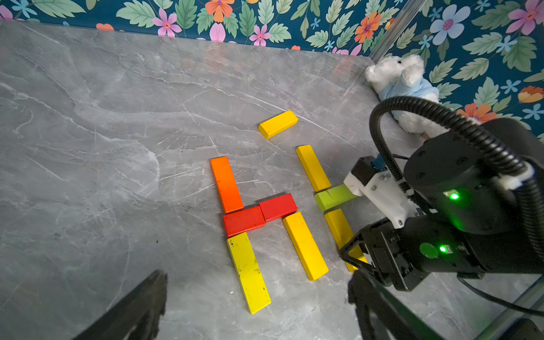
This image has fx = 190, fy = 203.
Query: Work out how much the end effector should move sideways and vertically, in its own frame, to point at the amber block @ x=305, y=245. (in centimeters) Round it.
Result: right by 6cm, down by 14cm
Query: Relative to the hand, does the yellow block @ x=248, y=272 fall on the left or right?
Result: left
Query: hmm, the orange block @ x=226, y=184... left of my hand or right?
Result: left
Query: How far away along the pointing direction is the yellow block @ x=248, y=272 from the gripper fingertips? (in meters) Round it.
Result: ~0.10m
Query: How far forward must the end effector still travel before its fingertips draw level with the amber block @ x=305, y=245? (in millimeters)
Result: ~146mm
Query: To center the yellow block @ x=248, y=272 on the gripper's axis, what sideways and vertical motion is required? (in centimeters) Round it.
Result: left by 2cm, down by 14cm
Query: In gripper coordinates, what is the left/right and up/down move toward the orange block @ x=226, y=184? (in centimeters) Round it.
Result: left by 6cm, down by 6cm
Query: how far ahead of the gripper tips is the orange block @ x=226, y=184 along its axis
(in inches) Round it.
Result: ~8in
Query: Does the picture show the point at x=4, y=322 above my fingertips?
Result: no
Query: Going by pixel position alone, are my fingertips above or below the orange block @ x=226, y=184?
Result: below
